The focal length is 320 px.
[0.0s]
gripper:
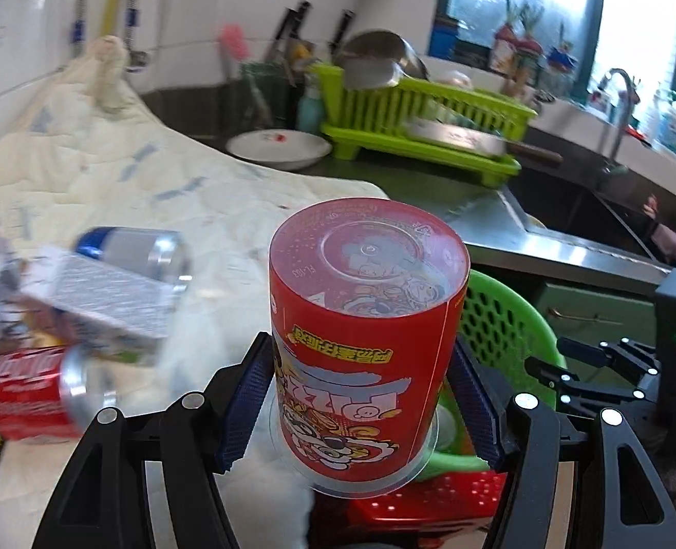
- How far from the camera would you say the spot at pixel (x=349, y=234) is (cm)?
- ~8.7 centimetres
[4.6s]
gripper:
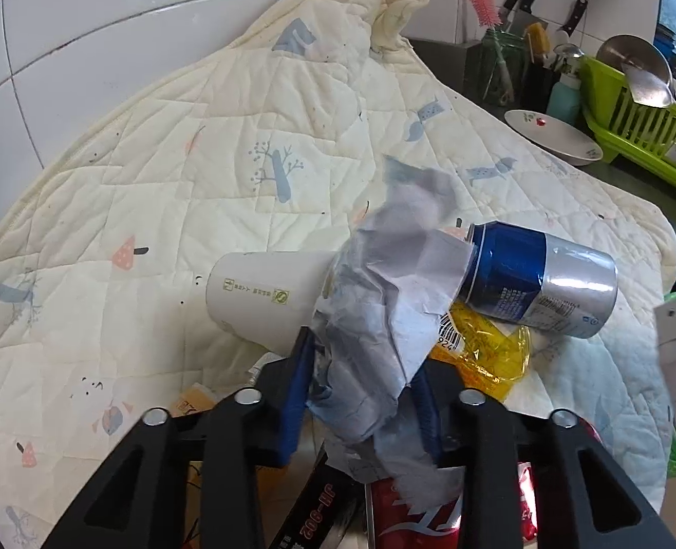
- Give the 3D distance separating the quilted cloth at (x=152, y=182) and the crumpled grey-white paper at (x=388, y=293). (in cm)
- ~23.3 centimetres
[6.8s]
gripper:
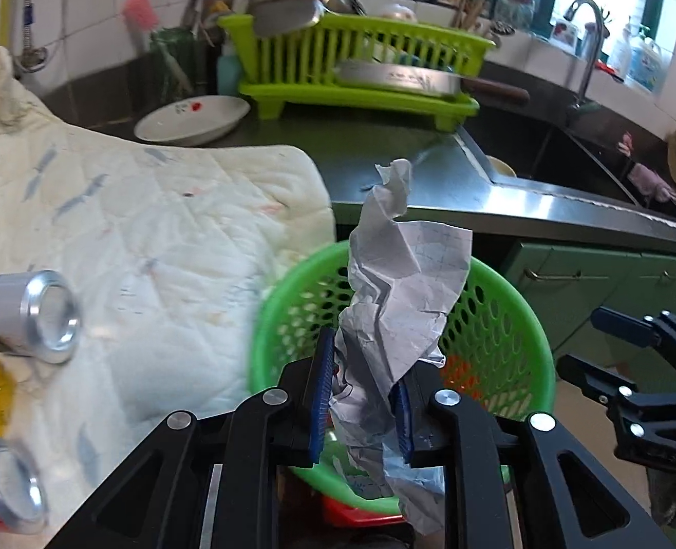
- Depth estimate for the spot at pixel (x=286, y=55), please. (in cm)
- ~37.7 centimetres
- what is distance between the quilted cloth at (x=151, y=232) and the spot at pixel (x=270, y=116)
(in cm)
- ~29.8 centimetres
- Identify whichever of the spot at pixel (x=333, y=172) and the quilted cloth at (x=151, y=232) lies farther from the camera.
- the spot at pixel (x=333, y=172)
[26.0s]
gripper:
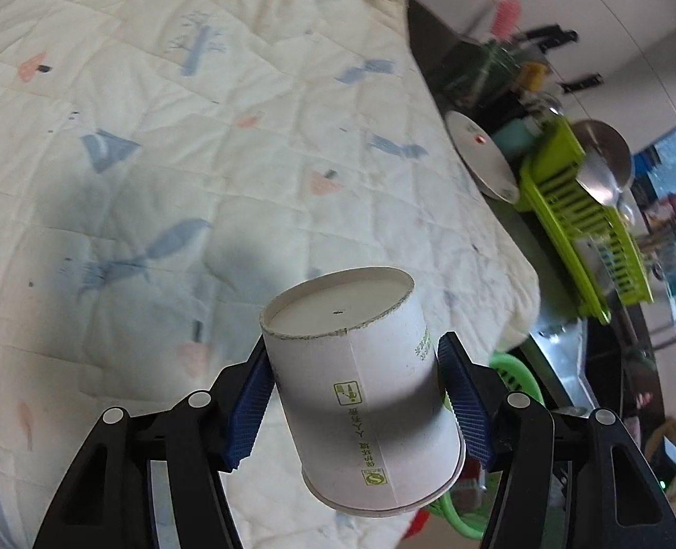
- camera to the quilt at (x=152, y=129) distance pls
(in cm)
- ~19.8 centimetres
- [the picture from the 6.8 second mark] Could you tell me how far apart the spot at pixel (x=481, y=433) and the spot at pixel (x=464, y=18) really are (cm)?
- ~82.3 centimetres
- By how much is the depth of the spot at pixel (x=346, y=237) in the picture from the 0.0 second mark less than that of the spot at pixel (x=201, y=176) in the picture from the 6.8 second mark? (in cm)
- 23.2 centimetres
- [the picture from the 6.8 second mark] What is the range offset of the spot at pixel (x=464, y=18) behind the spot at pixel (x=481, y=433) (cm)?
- ~45.6 centimetres
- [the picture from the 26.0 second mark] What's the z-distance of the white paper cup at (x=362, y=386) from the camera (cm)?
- ~8.8 centimetres
